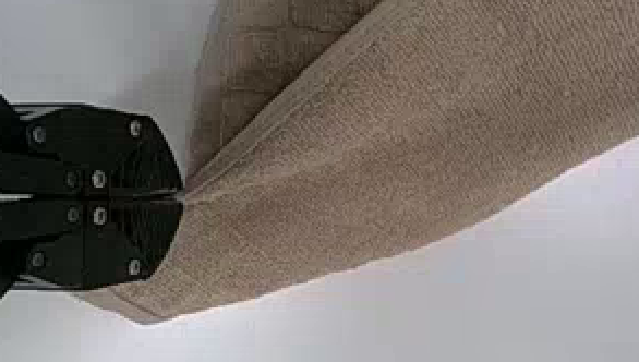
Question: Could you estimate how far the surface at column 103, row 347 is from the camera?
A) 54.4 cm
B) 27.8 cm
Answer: B

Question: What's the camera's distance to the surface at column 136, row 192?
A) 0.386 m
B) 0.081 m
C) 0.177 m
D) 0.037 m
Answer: C

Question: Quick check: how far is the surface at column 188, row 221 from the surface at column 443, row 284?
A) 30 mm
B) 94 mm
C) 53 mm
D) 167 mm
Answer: D

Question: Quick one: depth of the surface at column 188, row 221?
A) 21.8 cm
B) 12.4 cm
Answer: A

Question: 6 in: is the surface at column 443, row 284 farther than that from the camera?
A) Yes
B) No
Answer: A

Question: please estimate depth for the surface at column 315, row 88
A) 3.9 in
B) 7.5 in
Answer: B

